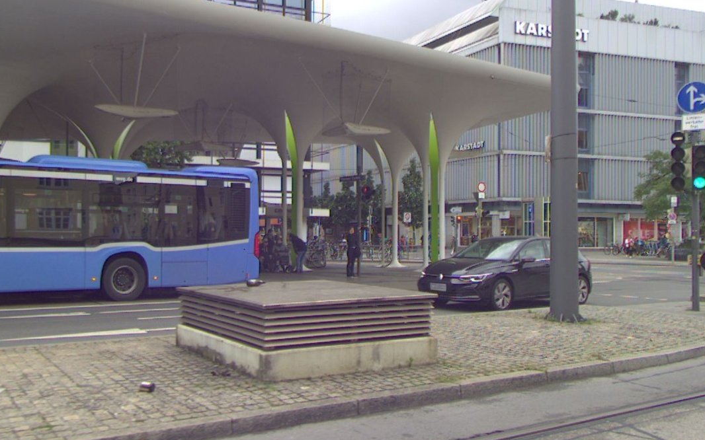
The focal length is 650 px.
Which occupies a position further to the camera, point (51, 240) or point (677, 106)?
point (677, 106)

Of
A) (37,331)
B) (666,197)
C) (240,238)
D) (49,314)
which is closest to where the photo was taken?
(37,331)

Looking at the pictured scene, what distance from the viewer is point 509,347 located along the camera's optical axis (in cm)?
755

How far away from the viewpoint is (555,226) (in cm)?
1066

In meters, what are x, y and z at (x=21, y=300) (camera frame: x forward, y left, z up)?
(12.53, 6.73, -1.57)

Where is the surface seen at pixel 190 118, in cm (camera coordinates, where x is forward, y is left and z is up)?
(3137, 802, 480)

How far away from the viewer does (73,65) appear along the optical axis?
1914 centimetres

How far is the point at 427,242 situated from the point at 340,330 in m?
20.8

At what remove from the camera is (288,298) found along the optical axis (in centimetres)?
584

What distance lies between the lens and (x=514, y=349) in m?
7.45

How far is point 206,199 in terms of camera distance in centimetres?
1758

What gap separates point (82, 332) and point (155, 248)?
20.7ft

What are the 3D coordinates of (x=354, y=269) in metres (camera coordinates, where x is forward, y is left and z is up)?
(23.36, -0.04, -1.71)

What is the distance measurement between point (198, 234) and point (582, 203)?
5431cm

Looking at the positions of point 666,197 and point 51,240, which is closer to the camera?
point 51,240

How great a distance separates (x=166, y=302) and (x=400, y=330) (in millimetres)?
7092

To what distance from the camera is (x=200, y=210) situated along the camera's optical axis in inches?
615

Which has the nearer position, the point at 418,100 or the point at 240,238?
the point at 240,238

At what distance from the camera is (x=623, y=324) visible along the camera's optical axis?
974 cm

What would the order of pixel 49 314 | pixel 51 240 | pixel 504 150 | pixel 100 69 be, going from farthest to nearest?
pixel 504 150 > pixel 100 69 > pixel 51 240 > pixel 49 314

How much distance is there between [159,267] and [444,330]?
7.97m

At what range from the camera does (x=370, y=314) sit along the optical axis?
680 cm

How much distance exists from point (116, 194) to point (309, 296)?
11707mm
